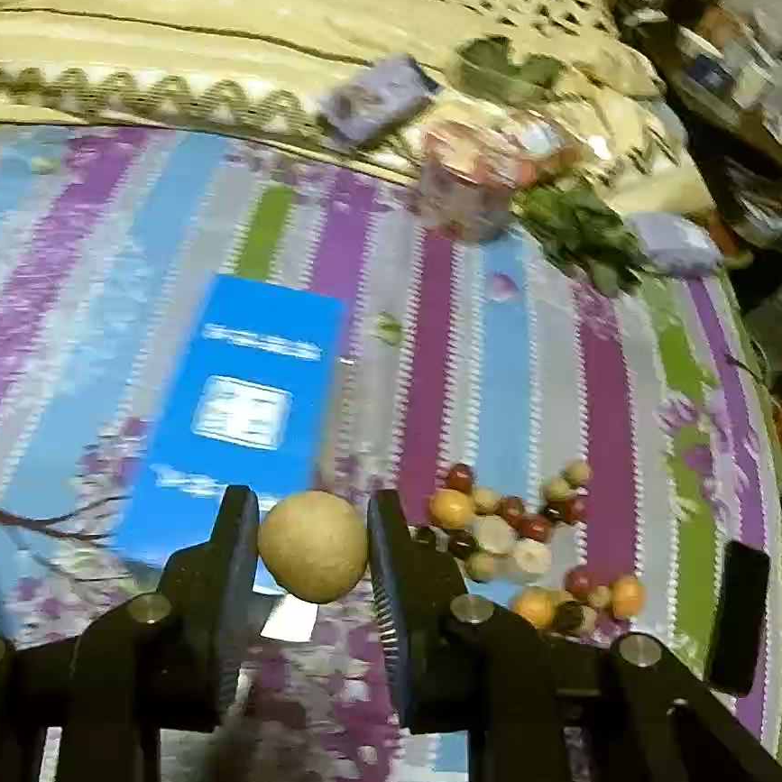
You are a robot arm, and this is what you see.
How wide is the tan round fruit from the gripper's point of view? Roughly is fine. roughly 23 mm
What distance is there between the tan round fruit @ (312, 544) and the blue box @ (244, 414)? Roughly is fine. roughly 169 mm
At what distance from the camera does the tan round fruit appear? Roughly is fine. roughly 109 mm
I want the one farther from the camera, the cream blanket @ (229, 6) or the blue box. the cream blanket
